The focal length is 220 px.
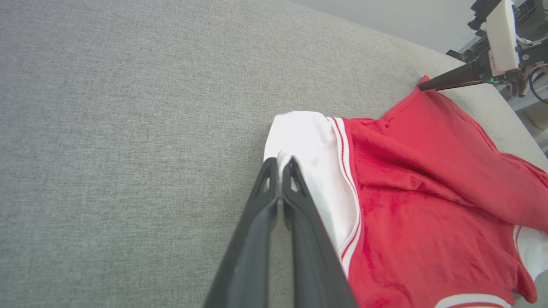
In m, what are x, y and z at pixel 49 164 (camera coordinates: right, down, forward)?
(-0.141, 0.007, 0.131)

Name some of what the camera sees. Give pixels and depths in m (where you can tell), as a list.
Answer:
- white sleeve (299, 138)
- garment (411, 197): 0.218 m

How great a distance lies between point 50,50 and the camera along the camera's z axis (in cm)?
16.2

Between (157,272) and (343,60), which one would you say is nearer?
(157,272)

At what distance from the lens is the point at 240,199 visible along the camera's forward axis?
0.165 meters

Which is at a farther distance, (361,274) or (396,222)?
(396,222)

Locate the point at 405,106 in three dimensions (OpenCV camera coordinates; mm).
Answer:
(170, -62, 286)

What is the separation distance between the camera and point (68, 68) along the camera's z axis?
160mm

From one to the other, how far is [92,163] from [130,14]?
0.157 m

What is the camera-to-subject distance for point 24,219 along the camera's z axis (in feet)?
0.384

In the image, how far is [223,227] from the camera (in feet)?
0.504

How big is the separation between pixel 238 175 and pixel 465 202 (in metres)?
0.246

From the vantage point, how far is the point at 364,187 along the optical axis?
20.3 centimetres

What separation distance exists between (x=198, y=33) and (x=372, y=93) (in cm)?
21.5

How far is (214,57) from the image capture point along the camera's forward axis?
214 millimetres

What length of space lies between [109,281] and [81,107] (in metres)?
0.119

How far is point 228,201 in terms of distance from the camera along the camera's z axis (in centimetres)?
16.1

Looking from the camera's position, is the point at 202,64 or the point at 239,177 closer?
the point at 239,177
